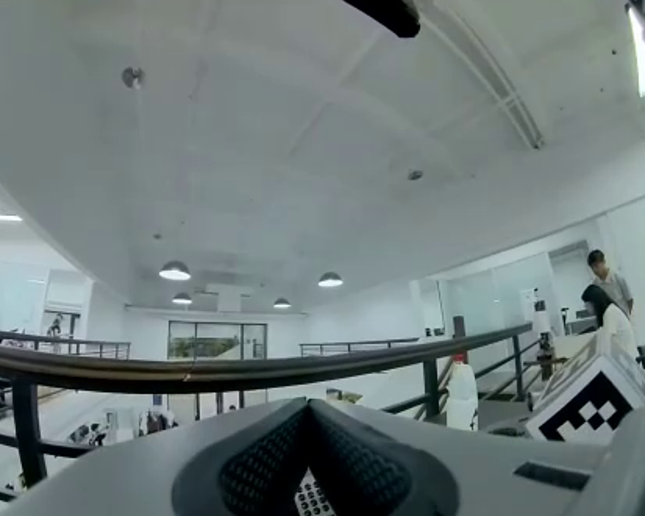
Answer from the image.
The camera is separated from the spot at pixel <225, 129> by 264.3 cm.
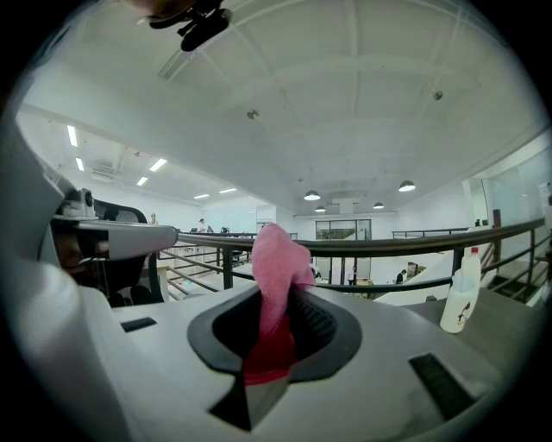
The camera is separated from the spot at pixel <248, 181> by 347.6 cm.
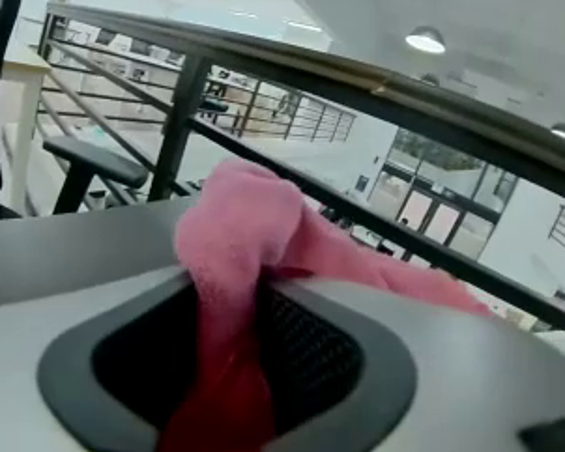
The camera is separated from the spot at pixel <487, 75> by 451.0 cm.
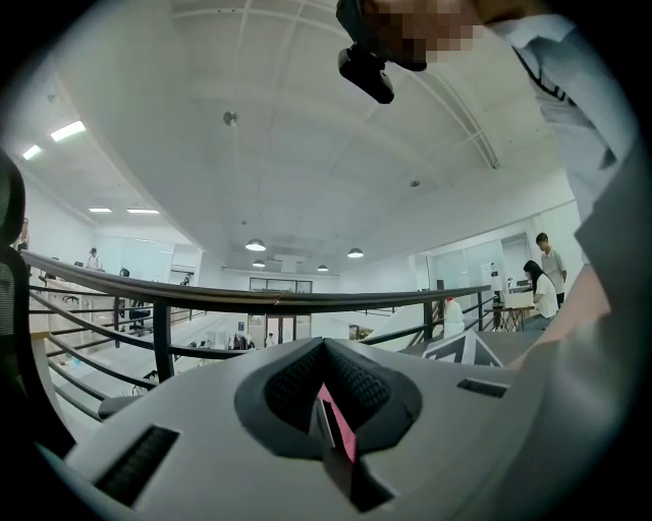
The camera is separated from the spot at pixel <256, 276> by 609.6 cm.
